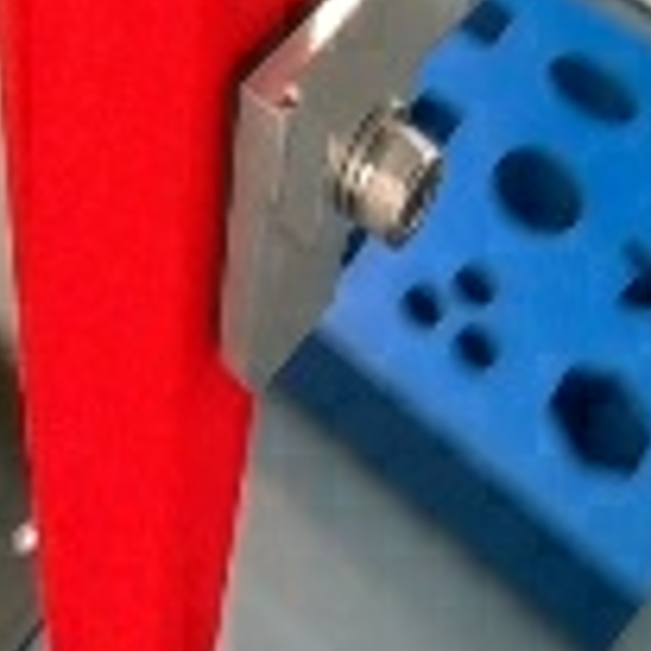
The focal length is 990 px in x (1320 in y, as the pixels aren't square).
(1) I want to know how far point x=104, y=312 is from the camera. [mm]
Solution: 131 mm
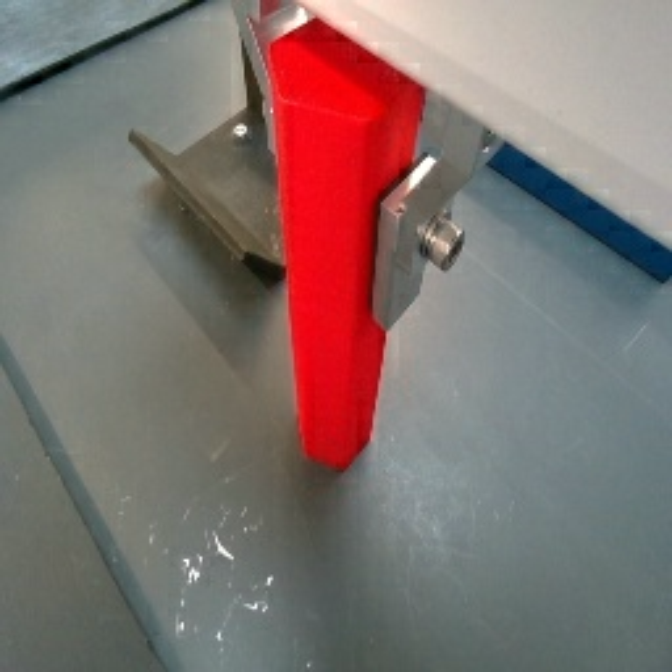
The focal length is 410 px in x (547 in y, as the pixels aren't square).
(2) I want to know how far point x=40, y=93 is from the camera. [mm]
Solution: 347 mm
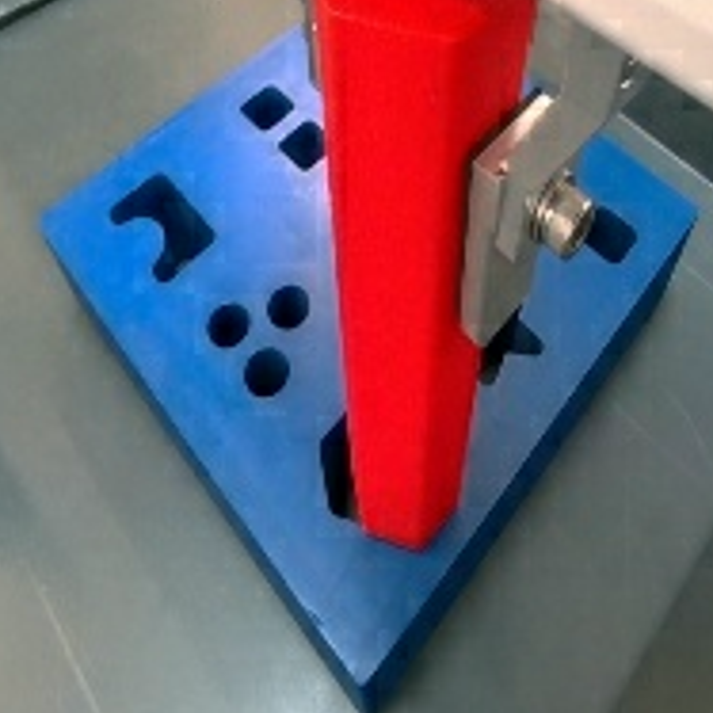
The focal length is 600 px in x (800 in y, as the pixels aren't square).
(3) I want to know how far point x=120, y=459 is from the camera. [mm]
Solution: 292 mm
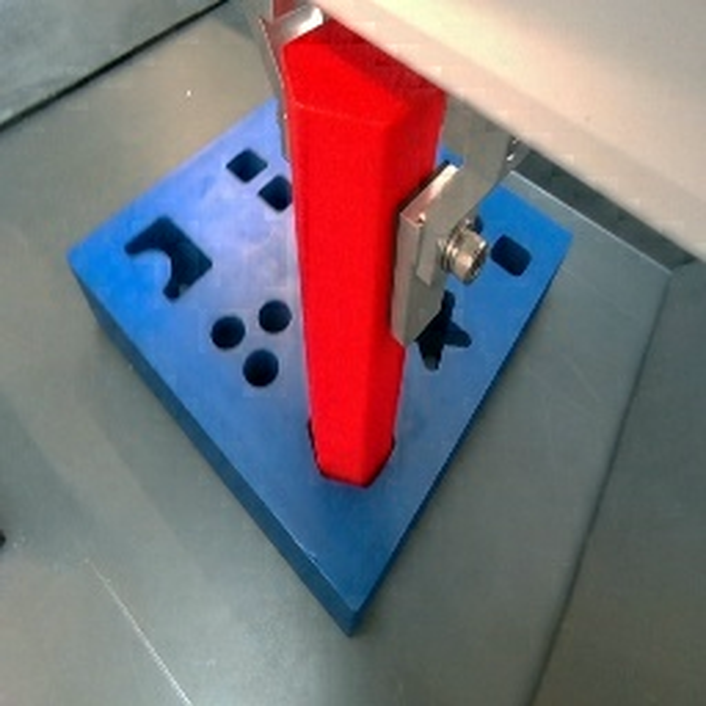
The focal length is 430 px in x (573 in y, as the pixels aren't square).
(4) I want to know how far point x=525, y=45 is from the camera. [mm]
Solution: 68 mm
